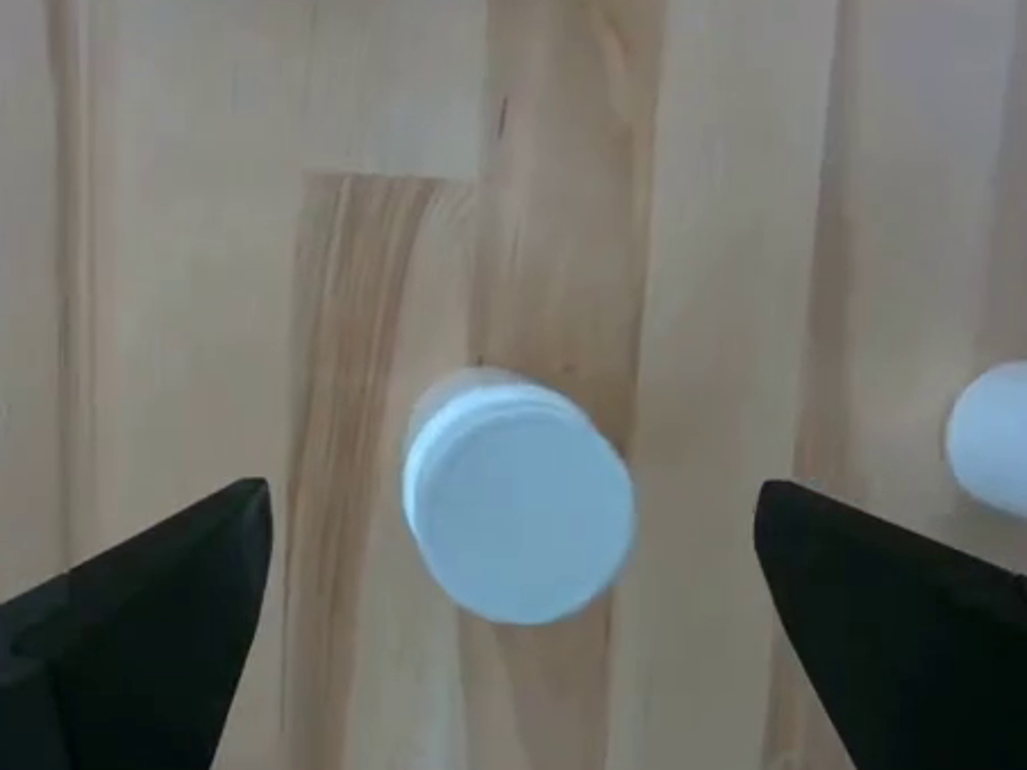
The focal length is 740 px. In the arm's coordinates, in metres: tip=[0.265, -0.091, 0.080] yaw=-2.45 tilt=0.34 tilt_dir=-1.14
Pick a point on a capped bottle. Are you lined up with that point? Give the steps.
Capped bottle: at (519, 509)
Spot straight below the gripper: (505, 497)
Offset right in the picture ~ 0.003 m
Offset up in the picture ~ -0.003 m
Picture right, in the arm's axes = (cos(yaw), sin(yaw)) = (cos(-2.45), sin(-2.45)) = (-0.770, -0.638)
Picture up, in the arm's axes = (-sin(yaw), cos(yaw)) = (0.638, -0.770)
Move = offset right * picture right + offset up * picture up = 0.003 * (-0.770, -0.638) + (-0.003) * (0.638, -0.770) = (-0.004, 0.000) m
Target = tip + move = (0.265, -0.091) + (-0.004, 0.000) = (0.261, -0.091) m
Distance to move = sqrt((-0.004)**2 + 0.000**2) = 0.004 m
Lined up (within 0.02 m)? 0.004 < 0.02, so yes
